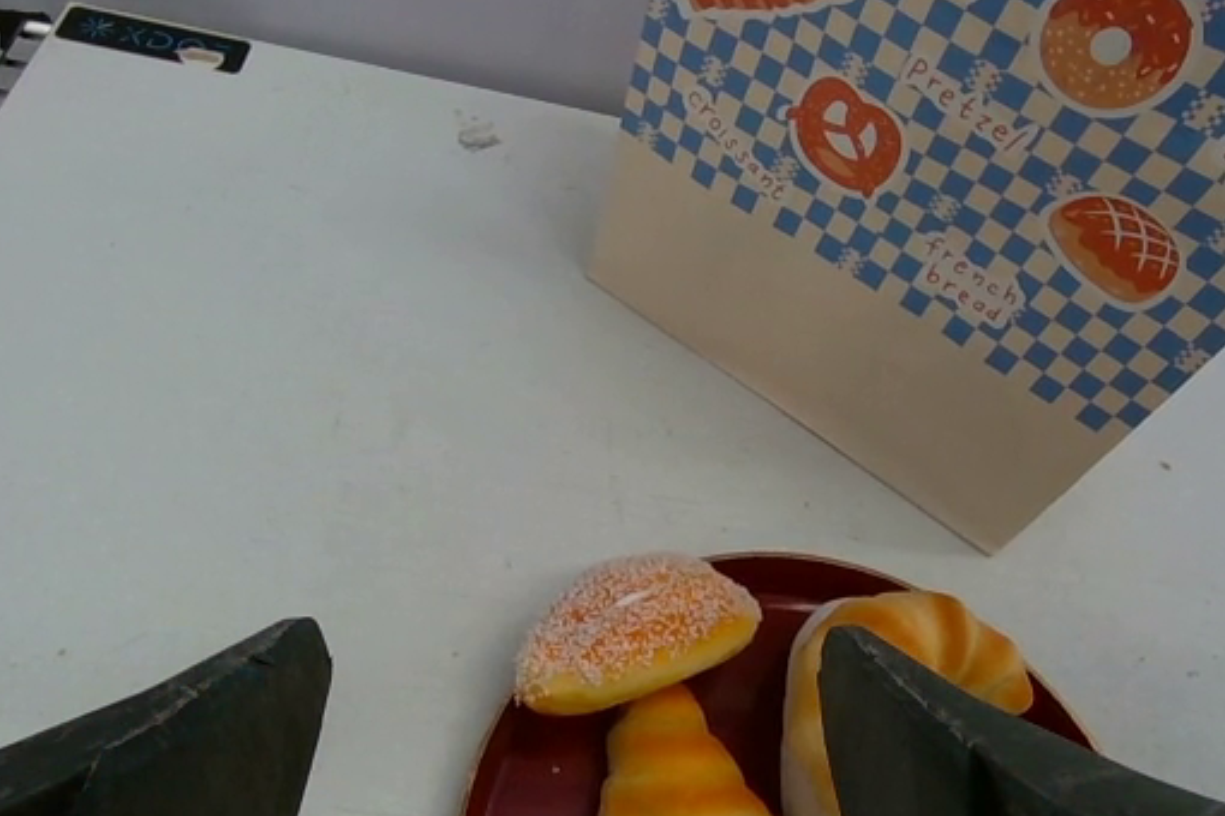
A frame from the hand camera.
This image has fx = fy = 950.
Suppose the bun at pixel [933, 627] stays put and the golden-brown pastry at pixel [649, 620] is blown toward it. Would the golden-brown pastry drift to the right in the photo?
yes

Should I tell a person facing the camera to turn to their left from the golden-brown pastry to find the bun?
yes

